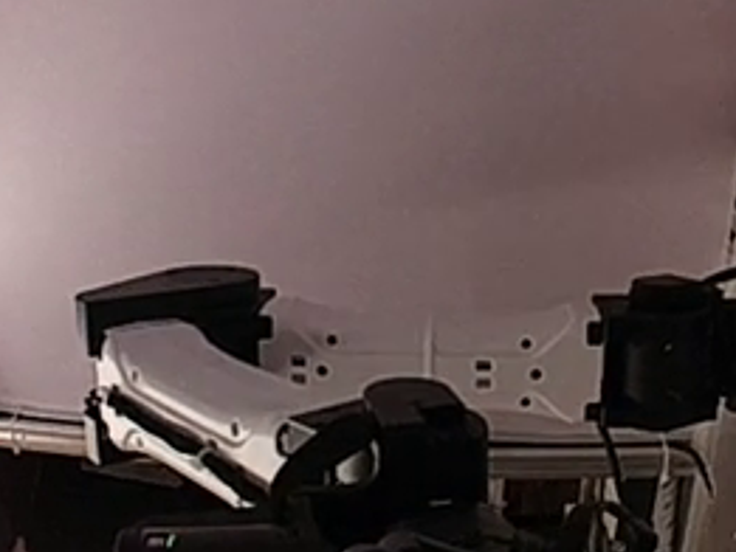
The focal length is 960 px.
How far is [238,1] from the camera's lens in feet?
2.339

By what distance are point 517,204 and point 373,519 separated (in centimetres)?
50.1

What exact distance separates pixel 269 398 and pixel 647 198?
45.7 centimetres

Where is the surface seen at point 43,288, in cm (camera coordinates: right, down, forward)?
(-30.0, 1.8, 86.3)

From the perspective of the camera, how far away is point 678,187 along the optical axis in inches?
29.30

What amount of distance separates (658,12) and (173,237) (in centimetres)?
44.1

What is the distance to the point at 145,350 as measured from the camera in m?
0.476

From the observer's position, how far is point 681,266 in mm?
783

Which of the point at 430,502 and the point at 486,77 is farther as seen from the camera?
the point at 486,77

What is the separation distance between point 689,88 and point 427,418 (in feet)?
1.583

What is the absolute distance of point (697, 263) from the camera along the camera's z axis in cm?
77.9

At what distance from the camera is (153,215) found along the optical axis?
81.4 centimetres

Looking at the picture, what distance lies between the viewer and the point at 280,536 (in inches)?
10.52

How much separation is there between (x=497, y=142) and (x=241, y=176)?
0.694 ft

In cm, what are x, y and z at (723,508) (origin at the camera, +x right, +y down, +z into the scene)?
(29.5, 20.6, 77.2)

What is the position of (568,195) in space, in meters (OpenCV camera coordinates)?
(0.161, -0.064, 0.761)

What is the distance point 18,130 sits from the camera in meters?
0.787

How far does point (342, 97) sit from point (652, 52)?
24.2cm

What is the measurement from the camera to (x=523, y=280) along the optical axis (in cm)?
80.5
